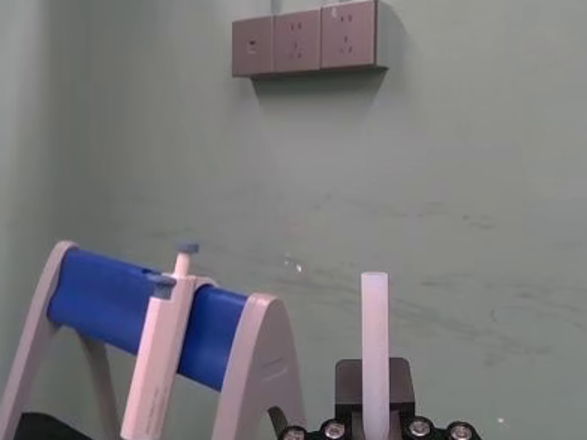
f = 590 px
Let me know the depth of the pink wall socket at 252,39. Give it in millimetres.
I'd say 878 millimeters.

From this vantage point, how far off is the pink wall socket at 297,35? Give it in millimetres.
Estimated at 825 millimeters.

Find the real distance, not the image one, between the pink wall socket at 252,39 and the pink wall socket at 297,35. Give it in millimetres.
Looks like 89 millimeters.

